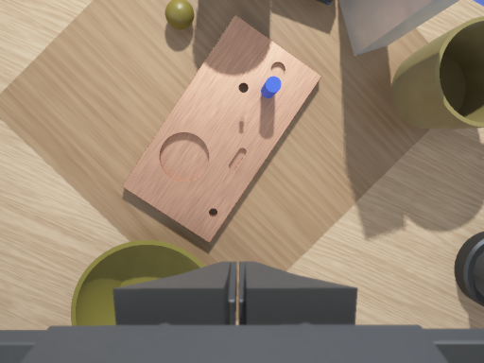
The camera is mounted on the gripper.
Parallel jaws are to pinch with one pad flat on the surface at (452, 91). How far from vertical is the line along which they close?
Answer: 0 degrees
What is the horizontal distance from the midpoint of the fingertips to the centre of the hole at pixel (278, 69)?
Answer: 14.7cm
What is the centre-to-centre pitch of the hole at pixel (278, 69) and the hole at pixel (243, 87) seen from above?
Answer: 4.2cm
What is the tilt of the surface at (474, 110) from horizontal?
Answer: 86 degrees
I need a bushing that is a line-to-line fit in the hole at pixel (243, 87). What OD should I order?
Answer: 1.0cm
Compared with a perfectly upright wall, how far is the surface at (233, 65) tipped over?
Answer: 90 degrees
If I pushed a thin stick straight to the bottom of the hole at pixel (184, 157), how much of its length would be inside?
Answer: 0.8cm
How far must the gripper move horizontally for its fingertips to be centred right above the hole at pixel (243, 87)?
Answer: 11.7cm
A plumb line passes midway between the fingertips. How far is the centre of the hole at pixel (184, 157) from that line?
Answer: 6.1cm
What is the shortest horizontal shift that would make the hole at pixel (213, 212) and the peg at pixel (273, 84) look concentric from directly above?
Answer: 14.4cm
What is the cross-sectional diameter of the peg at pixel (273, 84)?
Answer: 1.6cm
